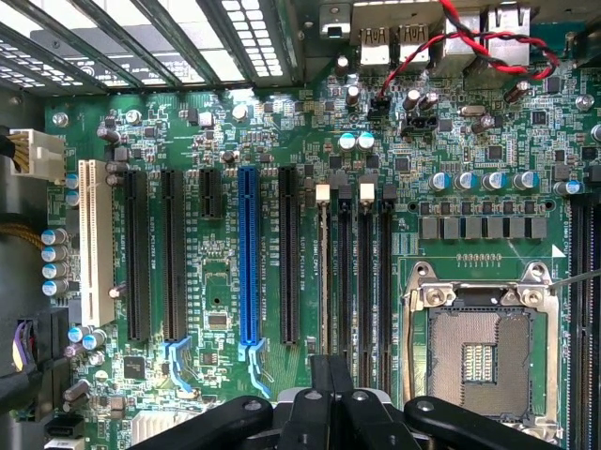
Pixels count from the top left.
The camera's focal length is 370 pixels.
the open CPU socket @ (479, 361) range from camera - 0.185 m.
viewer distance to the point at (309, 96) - 0.191 m.
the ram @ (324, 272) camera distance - 0.187 m.
